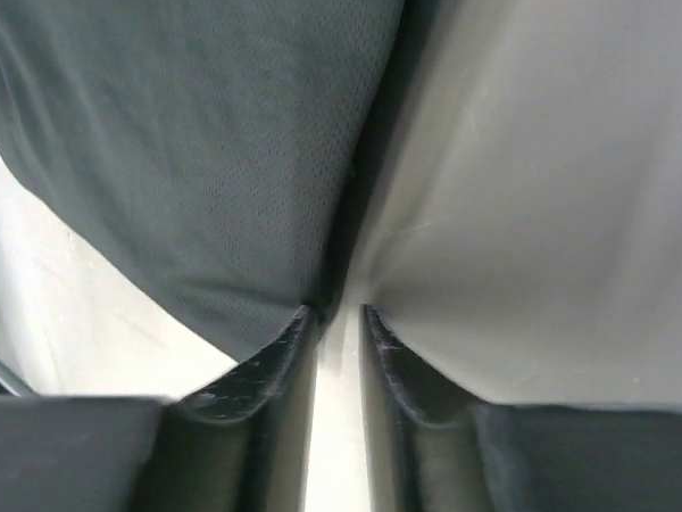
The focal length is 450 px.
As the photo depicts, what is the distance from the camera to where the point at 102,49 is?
172mm

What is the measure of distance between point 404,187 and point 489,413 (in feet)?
0.317

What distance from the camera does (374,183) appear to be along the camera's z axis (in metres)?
0.129

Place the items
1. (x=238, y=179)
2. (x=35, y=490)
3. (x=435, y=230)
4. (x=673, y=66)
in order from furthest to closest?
1. (x=238, y=179)
2. (x=435, y=230)
3. (x=673, y=66)
4. (x=35, y=490)

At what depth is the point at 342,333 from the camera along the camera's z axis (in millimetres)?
162

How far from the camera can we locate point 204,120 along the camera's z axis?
0.153 metres

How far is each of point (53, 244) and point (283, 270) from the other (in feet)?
0.662

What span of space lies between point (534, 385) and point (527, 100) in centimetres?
7.8

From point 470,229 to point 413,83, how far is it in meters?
0.041

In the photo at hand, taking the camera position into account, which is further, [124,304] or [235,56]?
[124,304]

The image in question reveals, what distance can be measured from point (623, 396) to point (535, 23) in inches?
3.68

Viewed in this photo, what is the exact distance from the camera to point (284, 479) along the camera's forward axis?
76 mm

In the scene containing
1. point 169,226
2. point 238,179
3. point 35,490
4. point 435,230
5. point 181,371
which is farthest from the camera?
point 181,371

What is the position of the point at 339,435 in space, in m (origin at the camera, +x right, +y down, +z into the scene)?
(-0.001, 0.075, 0.187)

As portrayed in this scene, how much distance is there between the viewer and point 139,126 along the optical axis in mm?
177

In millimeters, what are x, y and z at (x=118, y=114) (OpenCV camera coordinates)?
(-91, -58, 182)

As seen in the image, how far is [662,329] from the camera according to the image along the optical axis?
10.1 cm

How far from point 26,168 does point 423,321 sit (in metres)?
0.238

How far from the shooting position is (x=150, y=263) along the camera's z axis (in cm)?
21.0

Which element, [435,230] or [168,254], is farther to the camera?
[168,254]

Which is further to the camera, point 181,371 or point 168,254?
point 181,371

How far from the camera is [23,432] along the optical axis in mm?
32

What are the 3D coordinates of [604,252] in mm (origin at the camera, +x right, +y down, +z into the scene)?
(62, -1, 102)
